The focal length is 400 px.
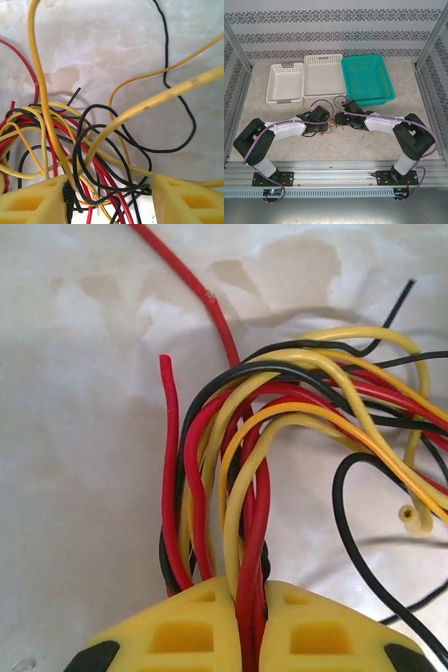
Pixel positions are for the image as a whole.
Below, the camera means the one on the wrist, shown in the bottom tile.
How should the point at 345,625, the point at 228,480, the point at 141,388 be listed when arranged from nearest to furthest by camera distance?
1. the point at 345,625
2. the point at 228,480
3. the point at 141,388

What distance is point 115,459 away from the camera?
0.109 meters

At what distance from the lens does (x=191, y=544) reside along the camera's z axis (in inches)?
3.82

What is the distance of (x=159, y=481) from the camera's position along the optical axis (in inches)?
4.33

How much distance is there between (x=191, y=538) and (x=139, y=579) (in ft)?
0.080

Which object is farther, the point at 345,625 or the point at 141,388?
the point at 141,388

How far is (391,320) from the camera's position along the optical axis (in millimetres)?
121

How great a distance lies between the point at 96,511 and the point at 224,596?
4.5 cm

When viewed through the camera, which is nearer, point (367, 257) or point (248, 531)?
point (248, 531)

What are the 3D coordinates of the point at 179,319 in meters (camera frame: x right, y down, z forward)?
(-0.012, -0.036, 0.112)

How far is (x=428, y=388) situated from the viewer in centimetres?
12.0

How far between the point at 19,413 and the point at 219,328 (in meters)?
0.058

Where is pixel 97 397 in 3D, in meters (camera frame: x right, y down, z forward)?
(-0.034, -0.014, 0.108)

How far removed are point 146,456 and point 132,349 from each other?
0.030 meters

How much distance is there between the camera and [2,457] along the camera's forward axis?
0.343 ft

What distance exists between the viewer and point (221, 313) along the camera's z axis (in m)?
0.113

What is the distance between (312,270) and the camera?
4.65 inches
